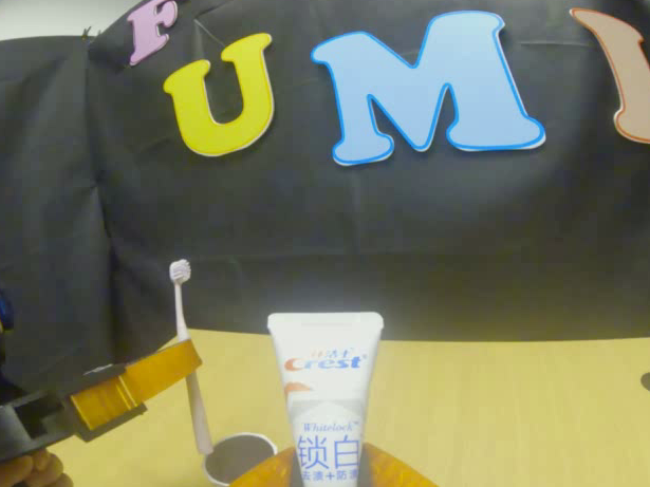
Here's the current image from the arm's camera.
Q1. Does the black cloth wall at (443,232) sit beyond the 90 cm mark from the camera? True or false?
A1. False

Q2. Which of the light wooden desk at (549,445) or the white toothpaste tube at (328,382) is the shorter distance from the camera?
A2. The white toothpaste tube sits closer.

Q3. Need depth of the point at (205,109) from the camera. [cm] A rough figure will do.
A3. 68 cm from the camera.

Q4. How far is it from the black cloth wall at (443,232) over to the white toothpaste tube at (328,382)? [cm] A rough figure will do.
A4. Estimated: 45 cm.

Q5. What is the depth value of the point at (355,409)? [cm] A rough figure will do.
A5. That's 10 cm.

